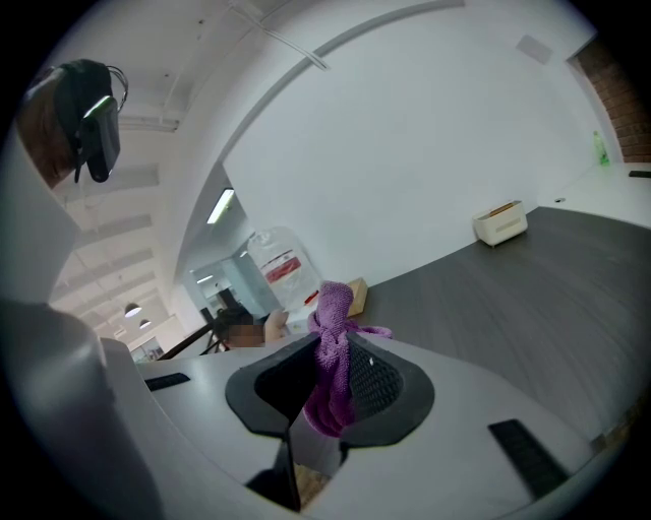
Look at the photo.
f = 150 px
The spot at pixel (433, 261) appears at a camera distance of 26 in.
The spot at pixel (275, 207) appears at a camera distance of 36 in.
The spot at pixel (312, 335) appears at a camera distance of 4 in.
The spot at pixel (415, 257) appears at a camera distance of 27 in.
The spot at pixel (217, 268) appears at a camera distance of 142 in.
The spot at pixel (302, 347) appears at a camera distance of 3 in.
